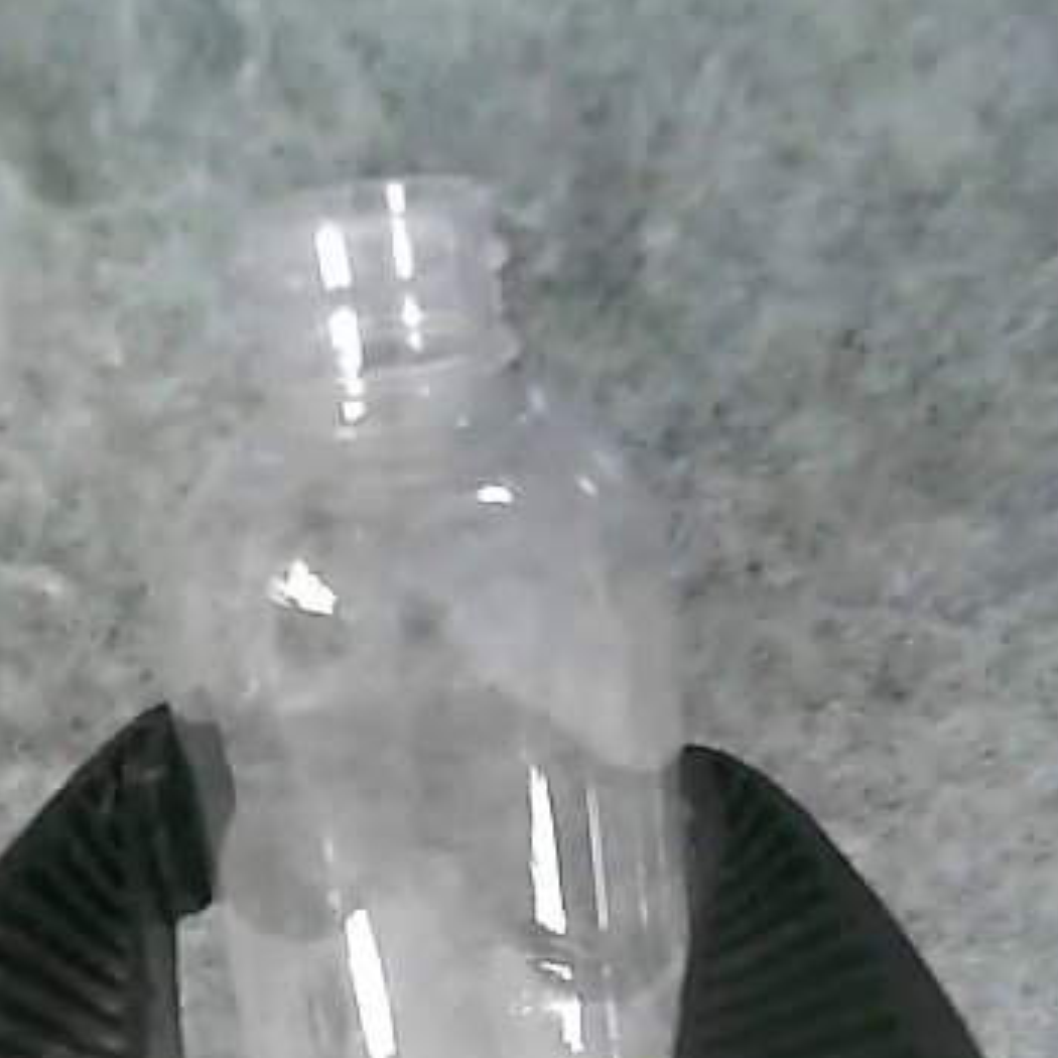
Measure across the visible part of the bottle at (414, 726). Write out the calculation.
Actual span ≈ 4.7 cm
Edges: (186, 731), (678, 722)
Apparent span = √((678 − 186)² + (731 − 722)²) = 492 px
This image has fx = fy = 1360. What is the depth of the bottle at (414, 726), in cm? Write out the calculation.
Depth = focal length × actual span / apparent span = 1360 × 4.7 / 492 = 13.0 cm
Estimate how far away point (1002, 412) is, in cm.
12.9
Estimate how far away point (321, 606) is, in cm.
12.4
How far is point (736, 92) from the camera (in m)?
0.116
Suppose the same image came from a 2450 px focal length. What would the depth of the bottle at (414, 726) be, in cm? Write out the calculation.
Depth = focal length × actual span / apparent span = 2450 × 4.7 / 492 = 23.4 cm
